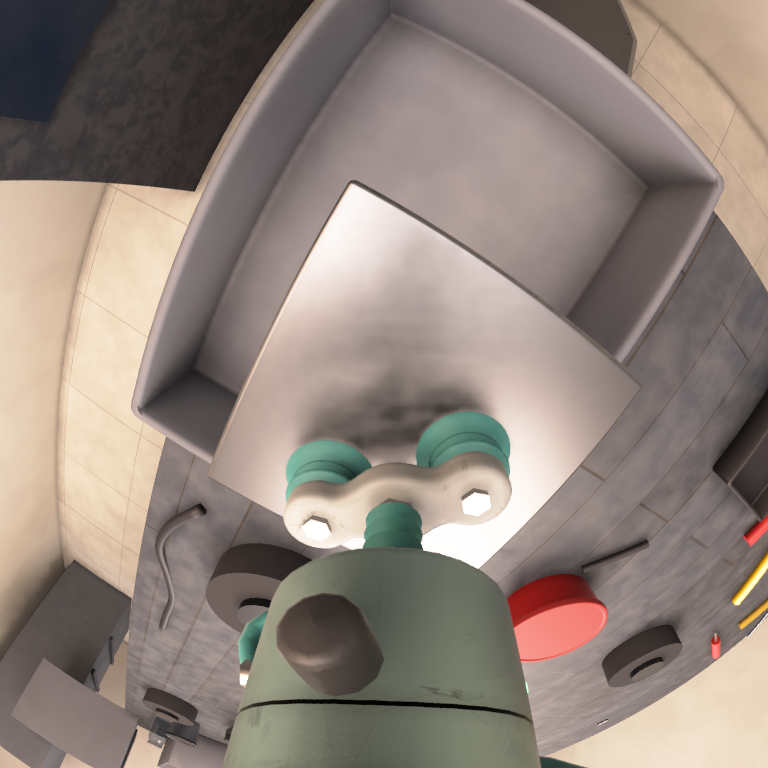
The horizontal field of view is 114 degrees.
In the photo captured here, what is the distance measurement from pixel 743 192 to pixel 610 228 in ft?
4.33

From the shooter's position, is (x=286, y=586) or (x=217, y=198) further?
(x=217, y=198)

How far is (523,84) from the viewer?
0.23 meters

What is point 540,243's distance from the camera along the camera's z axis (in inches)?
10.94

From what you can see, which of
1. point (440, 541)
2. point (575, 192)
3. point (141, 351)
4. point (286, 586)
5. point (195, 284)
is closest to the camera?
point (286, 586)

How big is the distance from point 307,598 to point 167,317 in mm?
233

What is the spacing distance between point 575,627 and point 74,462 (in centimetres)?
193.4

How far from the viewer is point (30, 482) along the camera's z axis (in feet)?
3.80

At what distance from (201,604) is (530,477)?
590 mm

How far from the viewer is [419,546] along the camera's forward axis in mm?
92

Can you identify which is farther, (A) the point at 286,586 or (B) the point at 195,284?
(B) the point at 195,284

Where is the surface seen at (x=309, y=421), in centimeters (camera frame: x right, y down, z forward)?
(-2.5, 1.2, 12.5)

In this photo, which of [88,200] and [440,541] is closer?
[440,541]

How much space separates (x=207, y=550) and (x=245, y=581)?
0.09m

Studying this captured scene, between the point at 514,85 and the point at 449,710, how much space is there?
0.35 metres

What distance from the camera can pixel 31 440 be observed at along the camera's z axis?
1095 millimetres

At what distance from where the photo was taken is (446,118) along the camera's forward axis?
24.4 cm

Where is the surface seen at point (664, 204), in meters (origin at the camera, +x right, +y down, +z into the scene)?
(0.216, -0.138, 0.219)

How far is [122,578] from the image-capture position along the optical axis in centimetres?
166.1

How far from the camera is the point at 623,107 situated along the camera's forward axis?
0.17 metres

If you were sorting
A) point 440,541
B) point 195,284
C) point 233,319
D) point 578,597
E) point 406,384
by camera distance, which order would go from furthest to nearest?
point 578,597, point 233,319, point 195,284, point 440,541, point 406,384

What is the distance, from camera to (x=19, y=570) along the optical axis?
1.17 meters

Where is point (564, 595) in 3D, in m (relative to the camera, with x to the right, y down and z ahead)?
(0.223, 0.261, 0.390)
